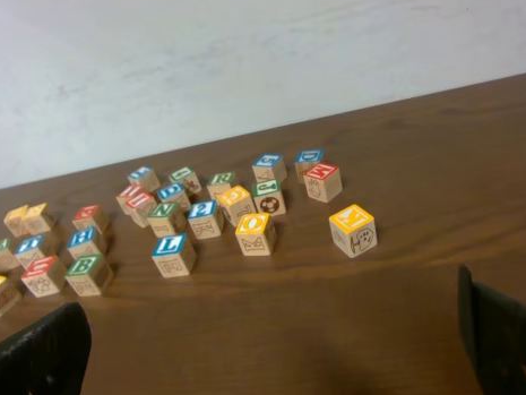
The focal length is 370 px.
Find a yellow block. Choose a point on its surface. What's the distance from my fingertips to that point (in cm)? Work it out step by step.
Where the fingertips would meet: at (261, 326), depth ≈ 9.5 cm
Yellow block: at (350, 217), depth ≈ 33.1 cm
Forward = object depth - fingertip depth = 33.1 - 9.5 = 23.6 cm
Right of the fingertips ≈ 7.9 cm
Down from the fingertips ≈ -1.2 cm
Total distance = √(forward² + right² + down²) = √(23.6² + 7.9² + (-1.2)²) = 24.9 cm
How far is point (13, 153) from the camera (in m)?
0.69
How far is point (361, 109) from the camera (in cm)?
59.7
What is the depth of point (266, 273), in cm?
34.4
